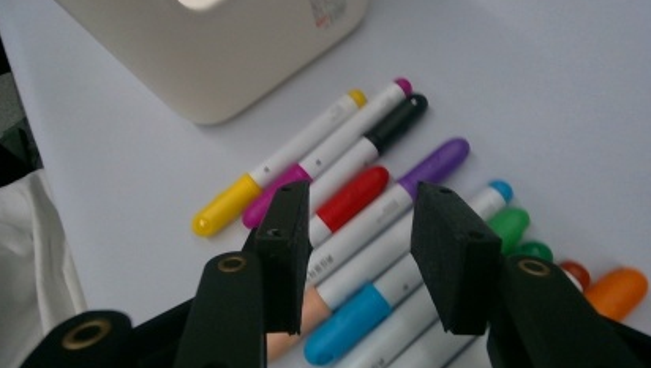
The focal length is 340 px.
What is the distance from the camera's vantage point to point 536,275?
6.5 centimetres

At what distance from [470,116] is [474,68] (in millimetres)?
38

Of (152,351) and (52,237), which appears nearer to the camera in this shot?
(152,351)

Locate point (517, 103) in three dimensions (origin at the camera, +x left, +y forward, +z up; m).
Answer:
(-0.120, 0.212, 0.050)

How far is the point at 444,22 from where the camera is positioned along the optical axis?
0.814ft

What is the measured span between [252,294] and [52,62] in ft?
1.224

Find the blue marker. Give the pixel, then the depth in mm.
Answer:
(365, 313), 168 mm

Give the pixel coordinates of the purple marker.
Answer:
(427, 177)

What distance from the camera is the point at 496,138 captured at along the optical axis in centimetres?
20.6

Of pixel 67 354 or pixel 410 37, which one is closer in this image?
pixel 67 354

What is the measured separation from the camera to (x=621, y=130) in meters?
0.193

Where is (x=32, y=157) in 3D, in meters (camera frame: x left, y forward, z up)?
(1.044, 1.223, 0.096)

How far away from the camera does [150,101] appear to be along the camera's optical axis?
0.891ft

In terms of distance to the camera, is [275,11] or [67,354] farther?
[275,11]

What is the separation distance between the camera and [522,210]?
0.174 m

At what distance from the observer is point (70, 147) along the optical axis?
26.8 centimetres

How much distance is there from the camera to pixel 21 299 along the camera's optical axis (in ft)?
1.005

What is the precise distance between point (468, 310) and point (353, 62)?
210 mm

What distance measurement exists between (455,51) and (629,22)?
0.109m
